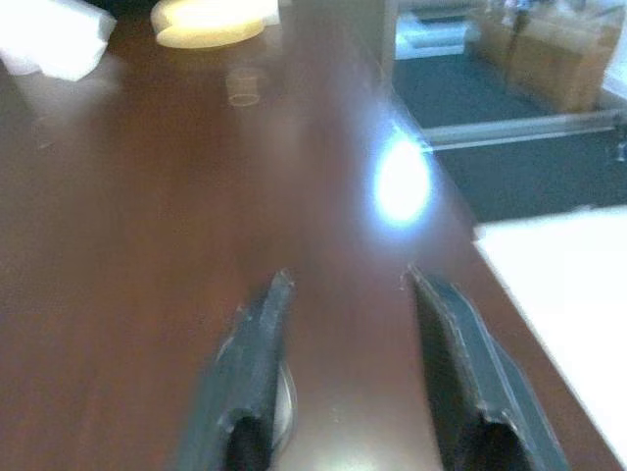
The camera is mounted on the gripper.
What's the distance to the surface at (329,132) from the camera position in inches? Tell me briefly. 14.6 inches.
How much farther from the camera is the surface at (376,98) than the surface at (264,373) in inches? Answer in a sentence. It's 13.9 inches farther away.
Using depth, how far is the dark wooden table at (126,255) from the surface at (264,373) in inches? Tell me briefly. About 8.5 inches.
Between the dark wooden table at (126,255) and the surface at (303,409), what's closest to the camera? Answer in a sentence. I'd say the surface at (303,409).
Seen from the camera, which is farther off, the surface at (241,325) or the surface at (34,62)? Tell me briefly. The surface at (34,62).
